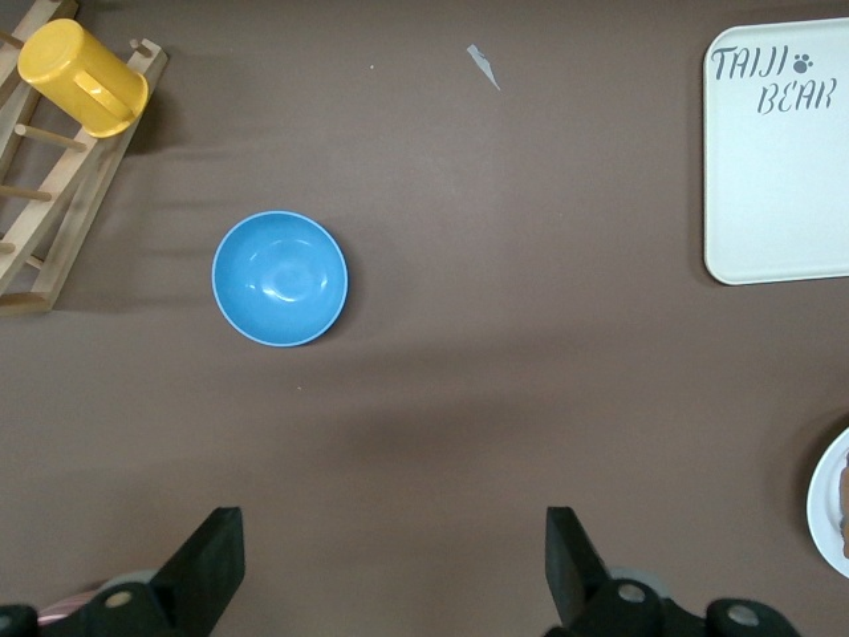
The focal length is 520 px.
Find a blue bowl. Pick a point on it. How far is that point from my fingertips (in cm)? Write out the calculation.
Where the fingertips would meet: at (396, 518), depth ~ 16.4 cm
Blue bowl: at (279, 266), depth ~ 54.4 cm
Forward = object depth - fingertip depth = 54.4 - 16.4 = 38.0 cm
Right of the fingertips ~ -14.8 cm
Down from the fingertips ~ -12.4 cm
Total distance = sqrt(forward**2 + right**2 + down**2) = sqrt(38.0**2 + (-14.8)**2 + (-12.4)**2) = 42.6 cm
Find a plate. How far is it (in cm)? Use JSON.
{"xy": [824, 494], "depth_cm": 57.7}
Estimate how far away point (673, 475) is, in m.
0.595
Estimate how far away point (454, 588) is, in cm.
61.2
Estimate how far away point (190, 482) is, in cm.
59.0
